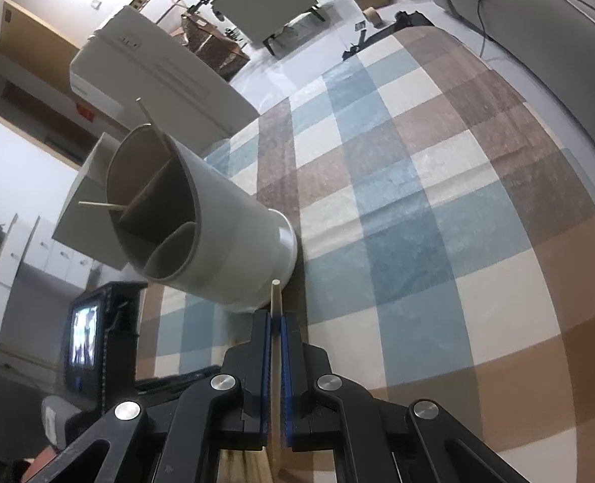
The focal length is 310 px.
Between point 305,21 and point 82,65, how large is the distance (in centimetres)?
135.1

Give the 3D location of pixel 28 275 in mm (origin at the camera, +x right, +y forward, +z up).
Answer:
(-1696, 1416, -219)

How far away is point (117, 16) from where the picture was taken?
2.111 ft

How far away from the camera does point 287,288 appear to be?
0.29 m

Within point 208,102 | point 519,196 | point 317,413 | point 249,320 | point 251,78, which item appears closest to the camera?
point 317,413

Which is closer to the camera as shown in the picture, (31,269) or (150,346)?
(150,346)

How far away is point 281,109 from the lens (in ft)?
1.48

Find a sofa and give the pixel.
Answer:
(568, 11)

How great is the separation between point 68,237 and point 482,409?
135.2 cm

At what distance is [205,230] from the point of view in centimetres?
21.8

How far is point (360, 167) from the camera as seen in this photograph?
301mm

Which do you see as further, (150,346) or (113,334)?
(150,346)

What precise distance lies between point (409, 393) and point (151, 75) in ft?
3.32

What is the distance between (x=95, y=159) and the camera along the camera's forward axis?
3.233 feet

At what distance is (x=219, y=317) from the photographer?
33.4 cm

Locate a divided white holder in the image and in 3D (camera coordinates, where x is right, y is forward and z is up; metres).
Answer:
(218, 243), at (-0.060, 0.230, -0.002)

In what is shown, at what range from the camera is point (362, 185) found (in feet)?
0.95

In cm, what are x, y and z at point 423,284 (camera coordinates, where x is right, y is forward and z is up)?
(9.3, 21.4, -3.2)

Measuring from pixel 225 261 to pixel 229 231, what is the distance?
24mm
